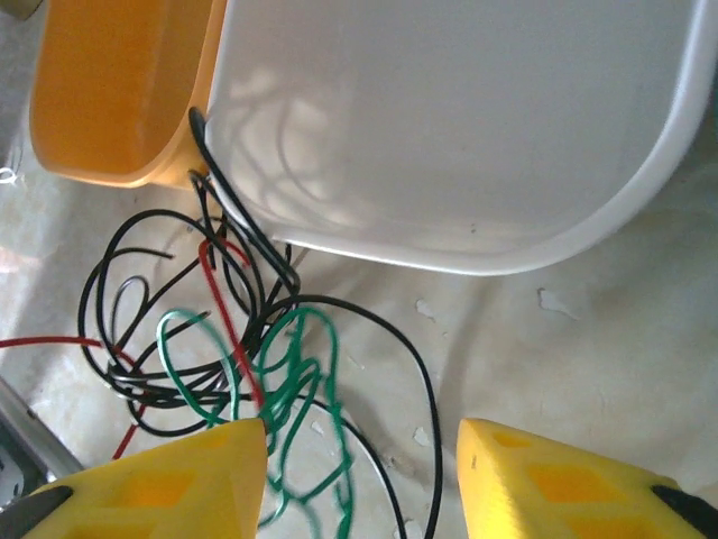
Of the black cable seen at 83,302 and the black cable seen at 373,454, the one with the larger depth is the black cable seen at 83,302.
